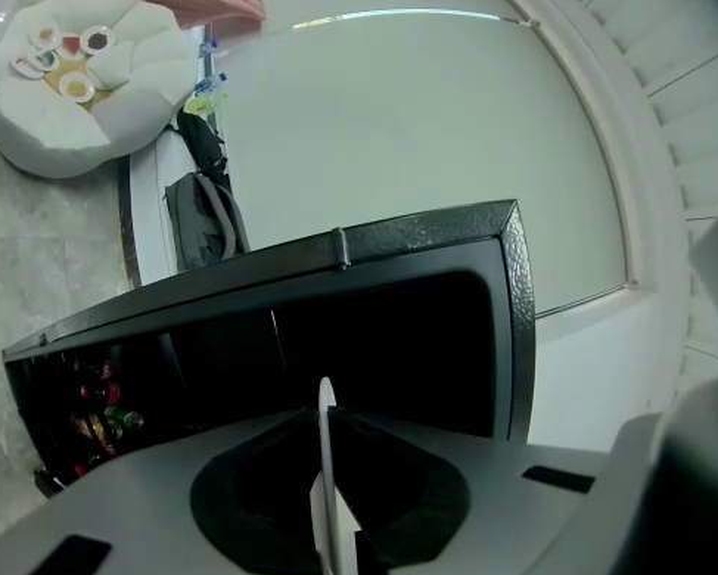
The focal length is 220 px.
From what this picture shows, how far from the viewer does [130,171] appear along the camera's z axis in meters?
0.629

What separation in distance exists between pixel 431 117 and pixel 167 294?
1130 millimetres

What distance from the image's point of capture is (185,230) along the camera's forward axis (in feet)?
1.889

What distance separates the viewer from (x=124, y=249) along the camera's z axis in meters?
0.662

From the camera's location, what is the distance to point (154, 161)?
62.9 centimetres

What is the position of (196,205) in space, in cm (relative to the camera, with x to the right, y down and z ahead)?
(-54.1, -29.2, 61.8)

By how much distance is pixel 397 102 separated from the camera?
2.737ft

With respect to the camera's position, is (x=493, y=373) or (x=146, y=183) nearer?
(x=493, y=373)

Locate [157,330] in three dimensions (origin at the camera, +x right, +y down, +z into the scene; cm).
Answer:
(-15.0, 3.1, 12.4)

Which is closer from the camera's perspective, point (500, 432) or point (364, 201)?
point (500, 432)

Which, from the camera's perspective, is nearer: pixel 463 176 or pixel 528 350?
pixel 528 350

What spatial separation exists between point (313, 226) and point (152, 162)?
75.9 centimetres

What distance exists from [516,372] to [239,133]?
1250 millimetres

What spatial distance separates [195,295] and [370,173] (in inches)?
35.07

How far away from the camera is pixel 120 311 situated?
11.7 centimetres

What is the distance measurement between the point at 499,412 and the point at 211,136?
4.124ft

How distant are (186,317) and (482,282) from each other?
0.186 meters

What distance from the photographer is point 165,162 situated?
63.4 centimetres

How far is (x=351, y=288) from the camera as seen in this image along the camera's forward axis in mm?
121

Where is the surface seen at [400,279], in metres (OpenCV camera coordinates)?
(0.023, -0.005, 0.123)

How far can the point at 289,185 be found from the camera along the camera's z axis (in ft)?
2.852
